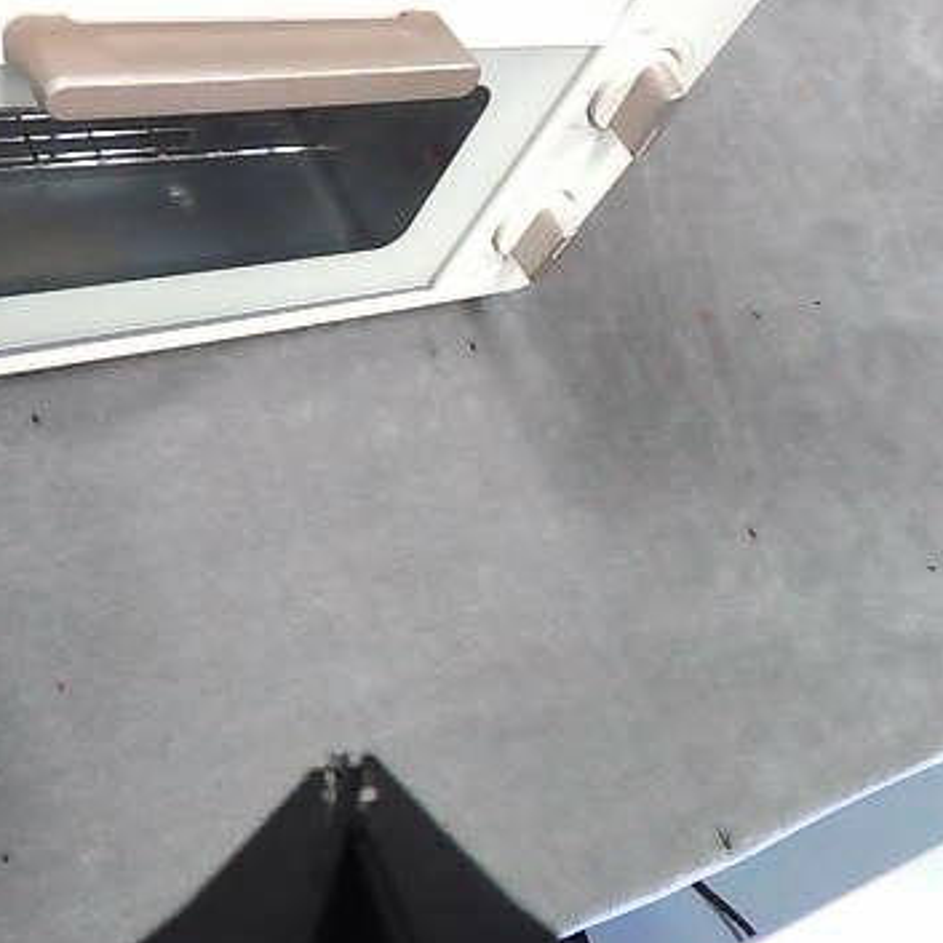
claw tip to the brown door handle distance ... 0.242m.
